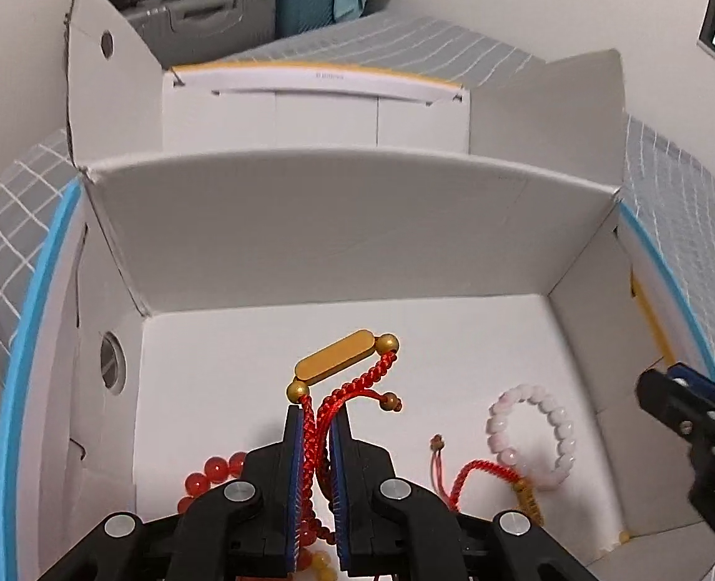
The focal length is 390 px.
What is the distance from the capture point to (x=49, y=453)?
0.087 meters

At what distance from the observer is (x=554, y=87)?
0.906ft

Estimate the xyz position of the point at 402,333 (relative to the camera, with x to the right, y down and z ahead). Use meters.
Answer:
(0.031, 0.029, 0.258)

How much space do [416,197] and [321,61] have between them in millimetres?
611

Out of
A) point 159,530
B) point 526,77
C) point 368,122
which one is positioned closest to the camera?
point 159,530

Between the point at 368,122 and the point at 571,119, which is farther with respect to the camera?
the point at 368,122

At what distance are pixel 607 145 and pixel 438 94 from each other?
0.223 metres

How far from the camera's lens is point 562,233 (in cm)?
24.8

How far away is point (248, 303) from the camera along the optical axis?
243mm

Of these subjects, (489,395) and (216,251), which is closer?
(216,251)

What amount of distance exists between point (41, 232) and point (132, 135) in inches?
5.37

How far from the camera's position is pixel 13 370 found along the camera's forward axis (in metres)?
0.081

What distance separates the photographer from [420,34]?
0.882 meters

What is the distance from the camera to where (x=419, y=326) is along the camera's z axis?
0.866 ft

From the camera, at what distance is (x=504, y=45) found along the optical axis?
928 millimetres

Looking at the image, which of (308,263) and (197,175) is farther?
(308,263)

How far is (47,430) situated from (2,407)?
0.79 inches

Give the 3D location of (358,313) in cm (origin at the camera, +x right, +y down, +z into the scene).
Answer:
(0.1, 1.5, 26.1)

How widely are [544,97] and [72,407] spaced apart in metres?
0.405

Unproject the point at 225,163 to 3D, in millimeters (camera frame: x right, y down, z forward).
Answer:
(-58, -58, 160)

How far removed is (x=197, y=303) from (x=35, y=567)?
0.614 feet

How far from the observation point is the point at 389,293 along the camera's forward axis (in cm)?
26.8

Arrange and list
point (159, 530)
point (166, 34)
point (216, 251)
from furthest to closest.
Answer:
point (166, 34) → point (216, 251) → point (159, 530)
